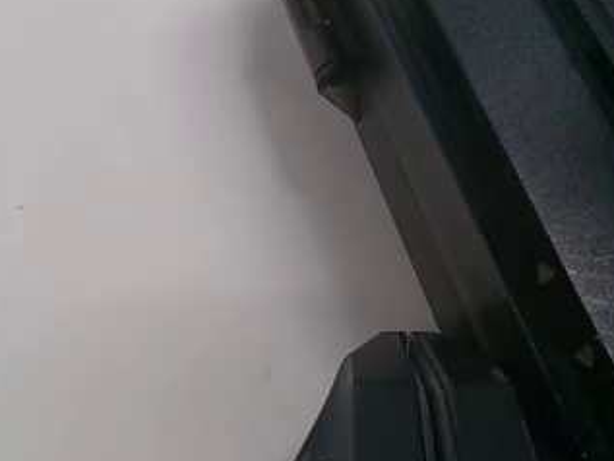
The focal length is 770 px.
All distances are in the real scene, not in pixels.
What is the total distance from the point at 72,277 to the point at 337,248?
37 millimetres

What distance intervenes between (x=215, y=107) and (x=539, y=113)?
5.5cm

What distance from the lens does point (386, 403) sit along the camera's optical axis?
0.234ft

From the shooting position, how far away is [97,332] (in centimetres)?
10.1

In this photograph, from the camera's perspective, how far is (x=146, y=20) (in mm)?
128

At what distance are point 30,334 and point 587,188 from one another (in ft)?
0.233

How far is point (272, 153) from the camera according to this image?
0.383 ft

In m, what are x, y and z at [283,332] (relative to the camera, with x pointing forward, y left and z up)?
(0.102, 0.003, -0.014)

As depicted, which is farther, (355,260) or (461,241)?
(355,260)

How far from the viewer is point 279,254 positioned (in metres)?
0.108

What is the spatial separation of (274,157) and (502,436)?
0.203 ft

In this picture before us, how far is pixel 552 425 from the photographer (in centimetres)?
7.0

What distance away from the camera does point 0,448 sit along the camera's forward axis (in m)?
0.093

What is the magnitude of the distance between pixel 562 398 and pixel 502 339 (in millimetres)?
10

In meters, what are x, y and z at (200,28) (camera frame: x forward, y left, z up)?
(0.128, 0.017, 0.033)

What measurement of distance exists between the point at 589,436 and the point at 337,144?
64mm

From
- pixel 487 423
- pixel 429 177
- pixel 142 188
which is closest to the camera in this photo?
pixel 487 423

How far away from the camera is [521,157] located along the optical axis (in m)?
0.078

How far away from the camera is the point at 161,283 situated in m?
0.105

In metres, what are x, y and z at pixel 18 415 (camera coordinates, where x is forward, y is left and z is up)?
(0.095, 0.036, -0.023)

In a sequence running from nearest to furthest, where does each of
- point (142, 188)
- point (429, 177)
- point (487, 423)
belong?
point (487, 423) → point (429, 177) → point (142, 188)

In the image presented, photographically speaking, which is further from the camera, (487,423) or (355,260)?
(355,260)
